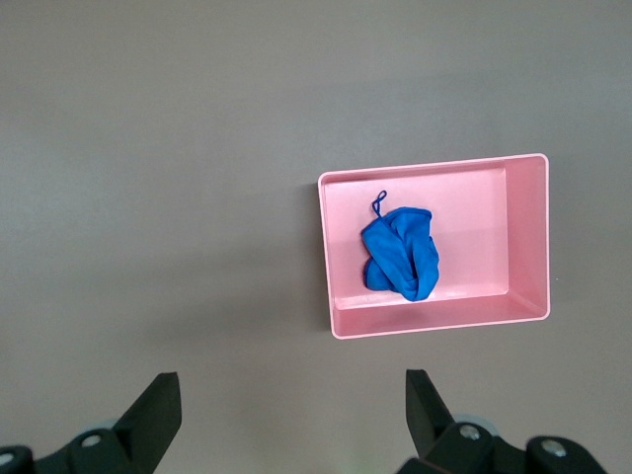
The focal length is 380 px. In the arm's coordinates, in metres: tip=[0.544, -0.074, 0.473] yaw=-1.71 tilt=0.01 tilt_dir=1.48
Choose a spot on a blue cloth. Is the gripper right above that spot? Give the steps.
Blue cloth: pixel (402, 266)
Going straight down, the gripper lands at: (312, 241)
Error right in the picture ~ 0.138 m
Error up in the picture ~ -0.034 m
Picture right, in the arm's axes = (cos(yaw), sin(yaw)) = (cos(-1.71), sin(-1.71)) = (-0.139, -0.990)
Picture up, in the arm's axes = (-sin(yaw), cos(yaw)) = (0.990, -0.139)
Move = error right * picture right + error up * picture up = 0.138 * (-0.139, -0.990) + (-0.034) * (0.990, -0.139) = (-0.053, -0.132) m
New position = tip + move = (0.544, -0.074) + (-0.053, -0.132) = (0.491, -0.206) m
Distance to move = sqrt((-0.053)**2 + (-0.132)**2) = 0.142 m
Lined up (within 0.02 m)? 0.142 >= 0.02, so no
